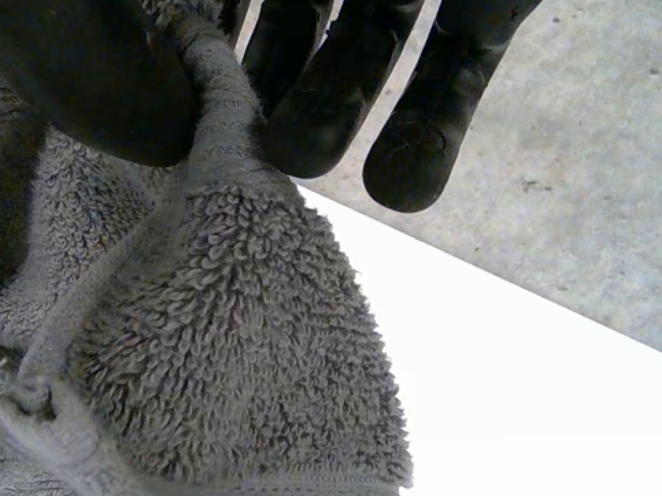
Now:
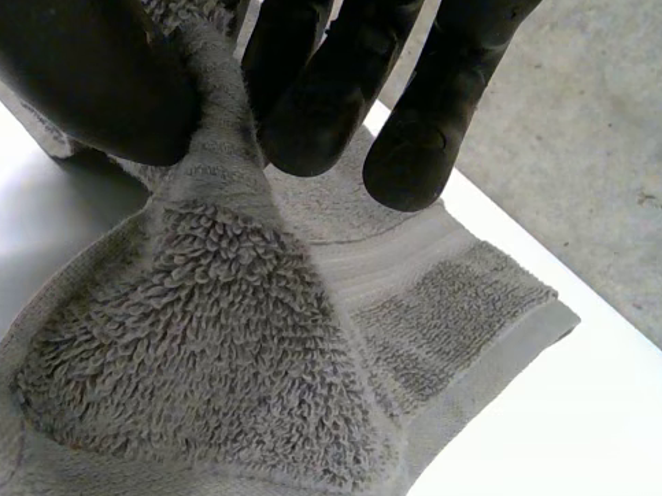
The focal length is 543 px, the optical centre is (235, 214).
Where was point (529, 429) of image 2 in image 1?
[485, 478]
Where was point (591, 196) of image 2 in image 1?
[481, 198]
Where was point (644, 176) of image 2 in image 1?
[519, 165]
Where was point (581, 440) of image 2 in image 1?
[543, 466]
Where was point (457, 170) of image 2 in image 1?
[351, 210]
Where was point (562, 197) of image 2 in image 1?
[456, 207]
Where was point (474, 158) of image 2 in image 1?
[363, 193]
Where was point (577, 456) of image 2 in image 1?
[543, 488]
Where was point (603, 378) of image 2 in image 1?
[549, 382]
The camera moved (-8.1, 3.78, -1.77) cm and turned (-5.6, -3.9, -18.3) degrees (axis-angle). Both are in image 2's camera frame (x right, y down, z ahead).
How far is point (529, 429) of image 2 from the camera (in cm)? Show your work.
Same point in image 1: (485, 478)
Lens distortion: small
Without the rotation = (485, 478) rotated by (5.6, 3.9, 18.3) degrees = (430, 490)
Shift in x = 430 - 529 = -99 px
Pixels from centre = 430 - 235 = 195 px
Depth = (focal length · move right - pixels from centre · move ahead) / shift = (543 · (-8.1) - 195 · (-1.77)) / (-99) = (-4398.3 - (-345.15)) / (-99) = -4053.15 / (-99) = 40.9 cm
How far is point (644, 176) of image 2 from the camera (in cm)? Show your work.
Same point in image 1: (519, 165)
Lens distortion: too large to triangulate
Estimated depth ≈ 55.4 cm
